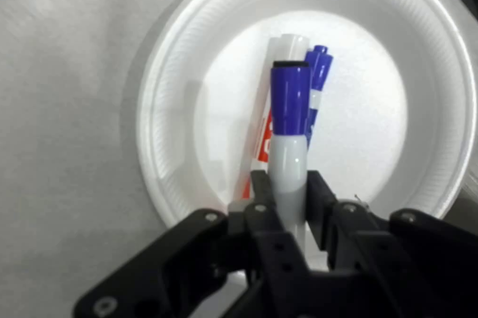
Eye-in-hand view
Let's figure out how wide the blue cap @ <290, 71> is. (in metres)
That'd be about 0.016 metres.
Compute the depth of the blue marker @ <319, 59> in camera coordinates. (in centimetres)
The camera is 22.6 centimetres from the blue marker @ <319, 59>.
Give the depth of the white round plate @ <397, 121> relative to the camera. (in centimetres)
Maybe 25.1 centimetres.
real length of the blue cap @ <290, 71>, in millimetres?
About 31 millimetres.
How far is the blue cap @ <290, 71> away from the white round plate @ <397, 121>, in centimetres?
Roughly 14.6 centimetres in a straight line.
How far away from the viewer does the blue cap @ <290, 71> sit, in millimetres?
It's roughly 144 millimetres from the lens.
